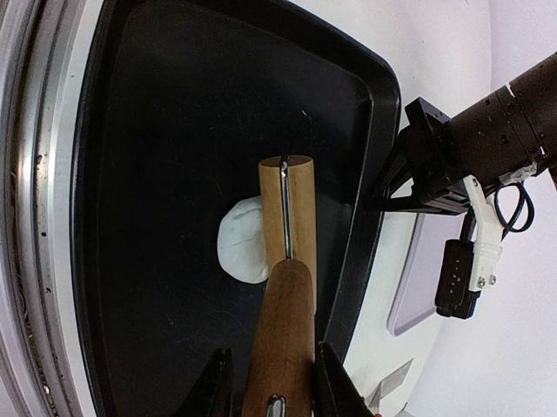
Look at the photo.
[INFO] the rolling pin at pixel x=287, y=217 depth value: 14.9 centimeters.
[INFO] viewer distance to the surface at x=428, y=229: 38.8 centimeters.
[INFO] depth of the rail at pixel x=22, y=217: 12.7 centimeters.
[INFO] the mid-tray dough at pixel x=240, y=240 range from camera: 18.2 centimeters.
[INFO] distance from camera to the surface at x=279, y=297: 11.5 centimeters.
